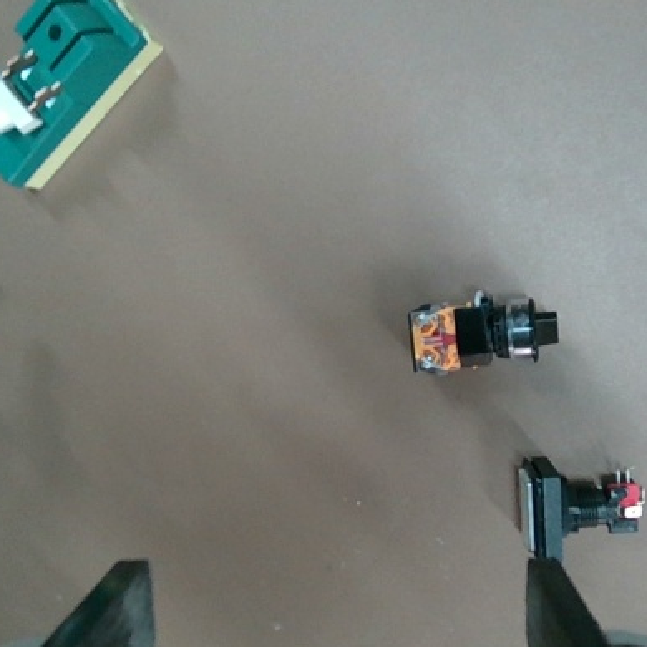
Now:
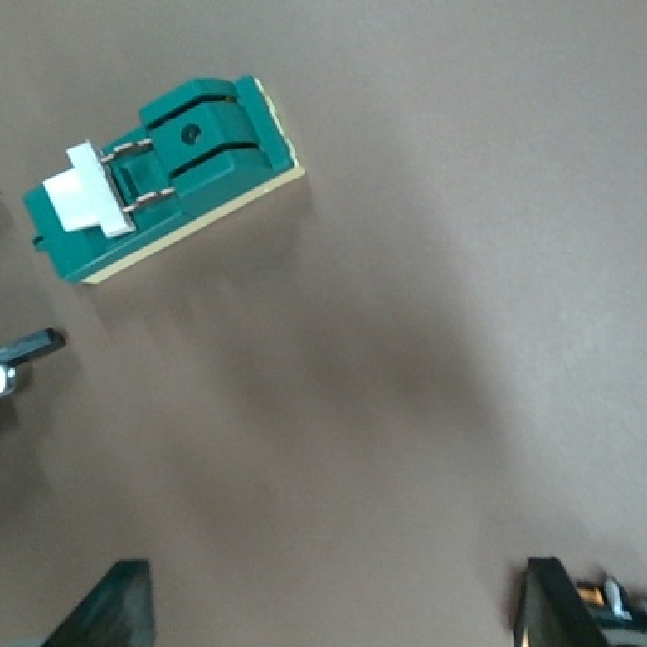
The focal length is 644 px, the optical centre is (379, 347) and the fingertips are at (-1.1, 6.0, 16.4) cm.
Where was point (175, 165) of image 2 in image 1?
[51, 61]
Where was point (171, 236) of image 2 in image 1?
[80, 129]
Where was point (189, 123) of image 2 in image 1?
[51, 24]
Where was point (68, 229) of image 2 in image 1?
out of view
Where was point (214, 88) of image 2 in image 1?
out of view
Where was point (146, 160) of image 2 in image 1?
[37, 69]
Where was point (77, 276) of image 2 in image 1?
[17, 179]
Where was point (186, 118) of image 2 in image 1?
[48, 21]
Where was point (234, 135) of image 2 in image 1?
[87, 24]
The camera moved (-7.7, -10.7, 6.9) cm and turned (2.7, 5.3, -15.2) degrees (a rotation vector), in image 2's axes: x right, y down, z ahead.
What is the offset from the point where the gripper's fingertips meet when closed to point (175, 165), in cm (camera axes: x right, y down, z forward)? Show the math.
Same point in image 1: (51, 61)
Lens distortion: small
Without the rotation = (51, 61) rotated by (-2.7, -5.3, 15.2) degrees = (68, -1)
Disparity in y = -1 - 165 = -166 px
Pixels from centre = -1 - 347 = -348 px
Depth = (focal length * move down - pixels from centre * move ahead) / disparity = (644 * (-10.7) - (-348) * 6.9) / (-166) = (-6890.8 - (-2401.2)) / (-166) = -4489.6 / (-166) = 27.0 cm
Right of the camera = (x - centre x) * depth / focal length = (175 - 379) * 27.0 / 644 = -8.6 cm
Down from the camera = (y - centre y) * depth / focal length = (165 - 347) * 27.0 / 644 = -7.6 cm
Offset = (right, down, depth) - fingertips = (-8.6, -7.6, 27.0) - (-1.1, 6.0, 16.4) = (-7.5, -13.6, 10.6) cm
Would the fingertips close on that exact spot? no
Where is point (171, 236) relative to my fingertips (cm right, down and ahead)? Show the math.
Same point in image 1: (80, 129)
Lens distortion: small
Without the rotation = (80, 129) rotated by (-2.7, -5.3, 15.2) degrees = (78, 73)
Disparity in y = 73 - 236 = -163 px
Pixels from centre = 73 - 347 = -274 px
Depth = (focal length * move down - pixels from centre * move ahead) / disparity = (644 * (-10.7) - (-274) * 6.9) / (-163) = (-6890.8 - (-1890.6)) / (-163) = -5000.2 / (-163) = 30.7 cm
Right of the camera = (x - centre x) * depth / focal length = (171 - 379) * 30.7 / 644 = -9.9 cm
Down from the camera = (y - centre y) * depth / focal length = (236 - 347) * 30.7 / 644 = -5.3 cm
Offset = (right, down, depth) - fingertips = (-9.9, -5.3, 30.7) - (-1.1, 6.0, 16.4) = (-8.8, -11.3, 14.3) cm
Would the fingertips close on that exact spot? no
